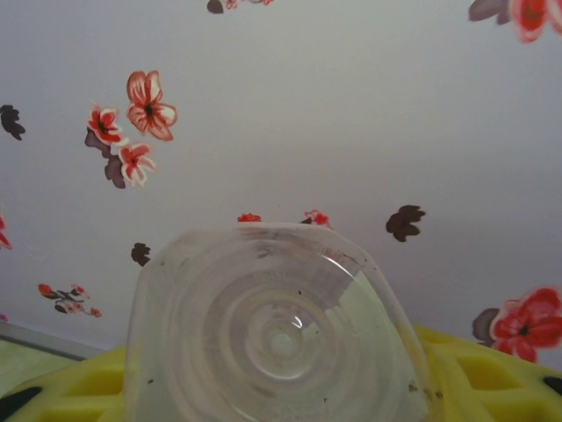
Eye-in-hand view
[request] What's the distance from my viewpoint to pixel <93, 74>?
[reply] Approximately 34.1 cm
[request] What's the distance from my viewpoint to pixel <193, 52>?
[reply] Approximately 30.4 cm
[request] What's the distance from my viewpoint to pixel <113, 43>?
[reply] Approximately 32.0 cm
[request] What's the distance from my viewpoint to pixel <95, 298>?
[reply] Approximately 52.7 cm
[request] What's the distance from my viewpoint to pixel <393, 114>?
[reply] Approximately 28.6 cm
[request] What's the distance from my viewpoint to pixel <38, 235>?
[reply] Approximately 48.9 cm
